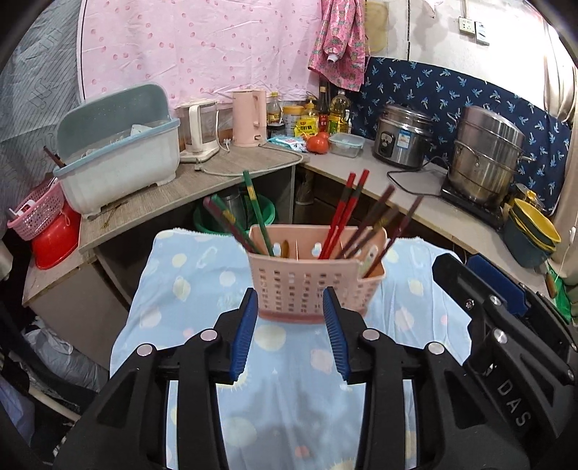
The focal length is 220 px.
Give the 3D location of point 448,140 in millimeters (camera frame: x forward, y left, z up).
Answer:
(822, -791, 468)

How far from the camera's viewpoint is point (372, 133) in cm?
116.7

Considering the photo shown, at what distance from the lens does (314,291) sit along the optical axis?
0.952 ft

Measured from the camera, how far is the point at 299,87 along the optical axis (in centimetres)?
104.1

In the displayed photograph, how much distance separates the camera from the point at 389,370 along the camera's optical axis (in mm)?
56

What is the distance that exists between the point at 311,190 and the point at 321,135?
26.0 cm

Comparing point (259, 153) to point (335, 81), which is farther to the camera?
point (335, 81)

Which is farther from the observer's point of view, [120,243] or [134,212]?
[120,243]

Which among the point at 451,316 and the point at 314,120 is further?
the point at 314,120

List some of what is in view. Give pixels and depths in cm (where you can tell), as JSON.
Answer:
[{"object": "blue dotted cloth", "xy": [180, 282], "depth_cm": 36.3}, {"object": "pink kettle", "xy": [249, 117], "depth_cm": 78.1}, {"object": "L-shaped counter", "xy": [231, 170], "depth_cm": 66.3}, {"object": "red basin", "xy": [54, 242]}, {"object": "pink slotted utensil basket", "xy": [310, 285], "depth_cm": 28.2}, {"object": "lidded dish drainer", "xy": [119, 159], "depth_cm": 42.7}]

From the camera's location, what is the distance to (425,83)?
740 millimetres

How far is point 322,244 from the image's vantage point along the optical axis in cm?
31.5

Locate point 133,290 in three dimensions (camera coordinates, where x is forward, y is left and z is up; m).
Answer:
(0.646, 0.568, -0.201)

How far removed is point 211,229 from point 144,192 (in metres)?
0.358

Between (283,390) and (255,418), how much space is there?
0.058 metres

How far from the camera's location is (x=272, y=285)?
0.952ft

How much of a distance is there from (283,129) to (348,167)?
404 millimetres

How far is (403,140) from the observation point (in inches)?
29.70
